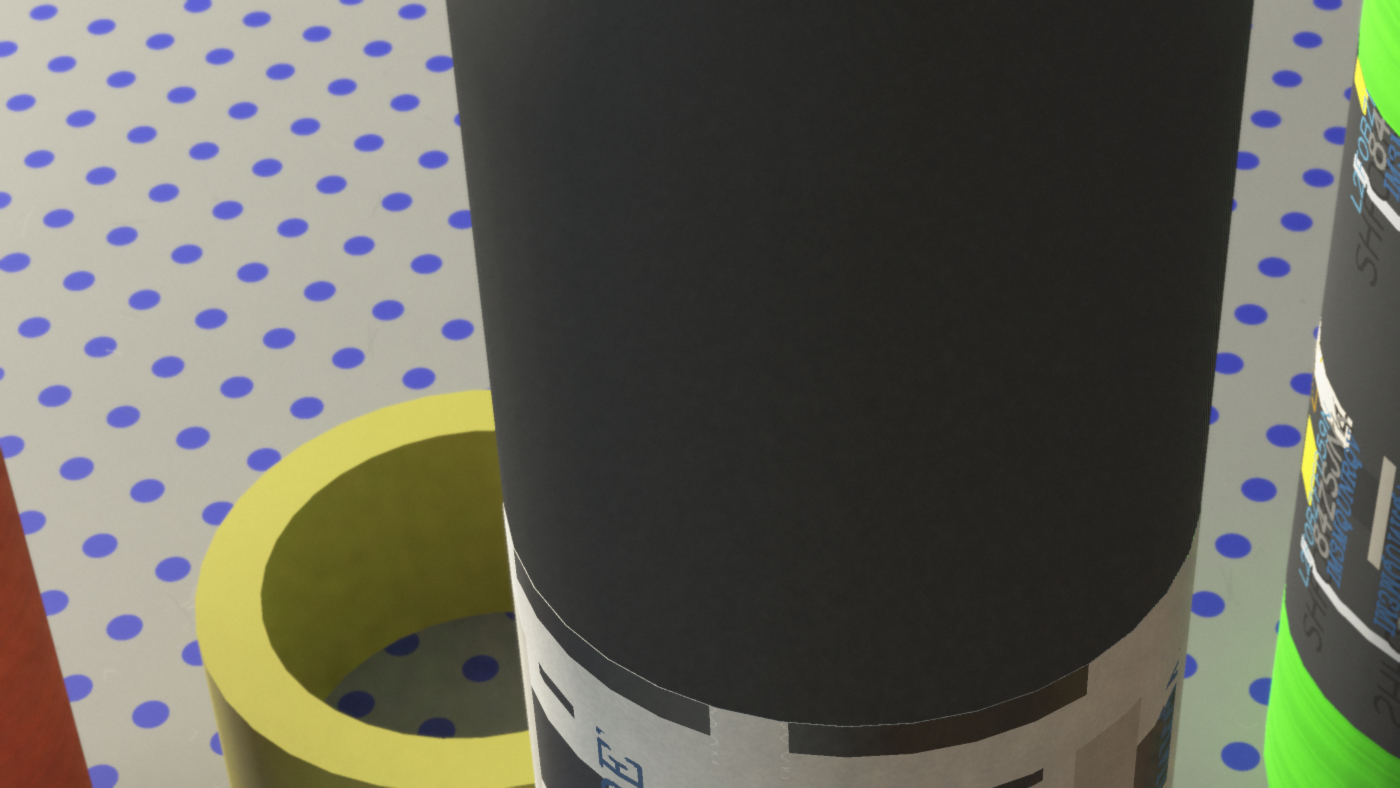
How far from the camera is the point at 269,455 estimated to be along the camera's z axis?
0.602 metres

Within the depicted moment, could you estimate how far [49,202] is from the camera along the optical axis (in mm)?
670

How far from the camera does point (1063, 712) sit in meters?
0.341

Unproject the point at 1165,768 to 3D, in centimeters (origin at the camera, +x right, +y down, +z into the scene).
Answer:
(6.1, 4.9, 37.6)

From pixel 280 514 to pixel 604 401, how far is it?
8.54 inches

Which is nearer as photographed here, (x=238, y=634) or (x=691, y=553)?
(x=691, y=553)

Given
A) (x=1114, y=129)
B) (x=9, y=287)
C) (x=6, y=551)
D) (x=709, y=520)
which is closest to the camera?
(x=1114, y=129)

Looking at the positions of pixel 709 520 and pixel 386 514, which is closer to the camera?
pixel 709 520

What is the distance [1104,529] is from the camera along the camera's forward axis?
32.5 cm

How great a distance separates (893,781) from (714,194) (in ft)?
0.287

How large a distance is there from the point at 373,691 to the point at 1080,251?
0.285m

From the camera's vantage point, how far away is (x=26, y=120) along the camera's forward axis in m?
0.695

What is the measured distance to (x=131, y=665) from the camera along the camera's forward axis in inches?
21.98

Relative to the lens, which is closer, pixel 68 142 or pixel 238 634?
pixel 238 634

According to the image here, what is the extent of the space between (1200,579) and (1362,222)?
147 mm

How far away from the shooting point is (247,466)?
0.600 m

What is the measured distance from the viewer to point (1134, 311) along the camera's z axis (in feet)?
1.003

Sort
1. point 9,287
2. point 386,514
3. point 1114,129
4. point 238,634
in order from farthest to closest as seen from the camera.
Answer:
point 9,287, point 386,514, point 238,634, point 1114,129

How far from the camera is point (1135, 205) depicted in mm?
295

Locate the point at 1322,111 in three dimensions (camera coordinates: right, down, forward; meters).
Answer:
(0.146, -0.066, 0.678)

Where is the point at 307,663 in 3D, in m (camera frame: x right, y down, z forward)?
(-0.073, 0.050, 0.538)

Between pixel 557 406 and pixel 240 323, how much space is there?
0.326m

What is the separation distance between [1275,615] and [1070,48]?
294 mm
